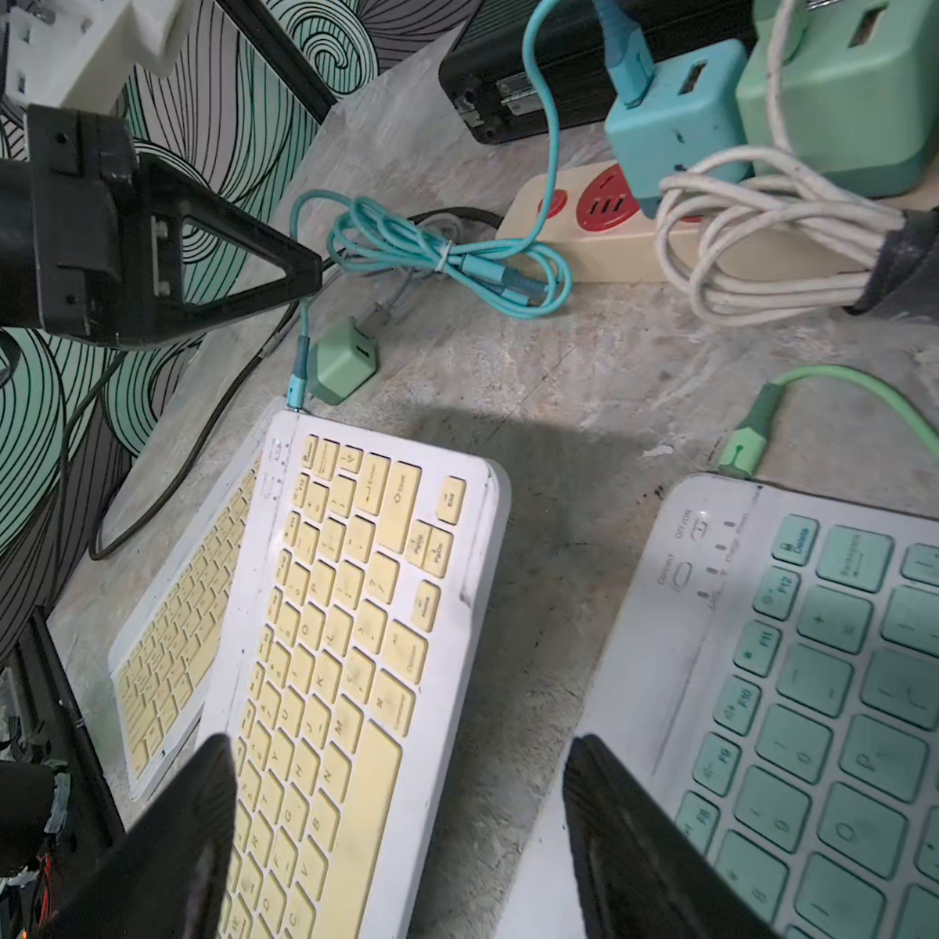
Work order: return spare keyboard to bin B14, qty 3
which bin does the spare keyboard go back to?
Bin B14

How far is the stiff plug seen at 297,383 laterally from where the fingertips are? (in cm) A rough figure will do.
6 cm to the left

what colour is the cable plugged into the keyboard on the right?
The cable is green.

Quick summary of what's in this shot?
A gripper is over a grey surface with white keyboards that have yellow or green keys, along with bundled cables, charger blocks and a power strip.

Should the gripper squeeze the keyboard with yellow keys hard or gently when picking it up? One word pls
Gently

